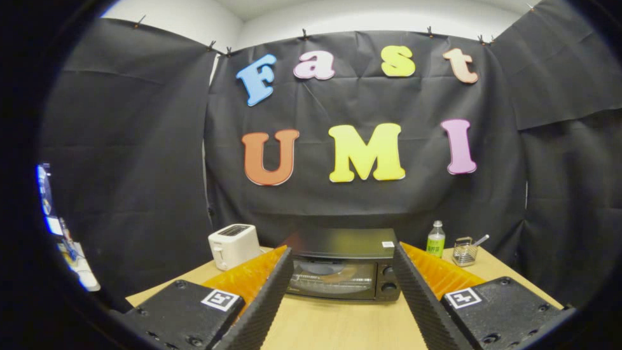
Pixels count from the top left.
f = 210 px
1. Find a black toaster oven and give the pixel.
<343, 265>
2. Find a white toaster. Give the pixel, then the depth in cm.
<234, 245>, 64 centimetres
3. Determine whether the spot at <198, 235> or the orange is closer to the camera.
orange not visible
